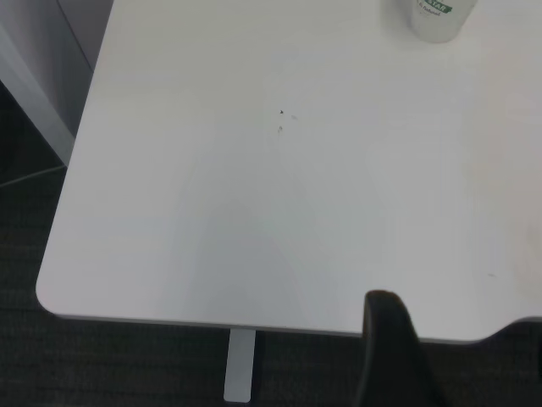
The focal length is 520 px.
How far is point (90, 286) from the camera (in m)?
0.497
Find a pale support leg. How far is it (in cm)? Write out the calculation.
Pixel: (238, 383)
Edges: (227, 364), (252, 366)
Apparent size = √((252 − 227)² + (366 − 364)²) = 25 px
Actual size ≈ 6.5 cm
Depth = focal length × actual size / apparent size = 520 × 6.5 / 25 = 135.2 cm
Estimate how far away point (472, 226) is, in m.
0.509
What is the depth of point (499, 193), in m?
0.524
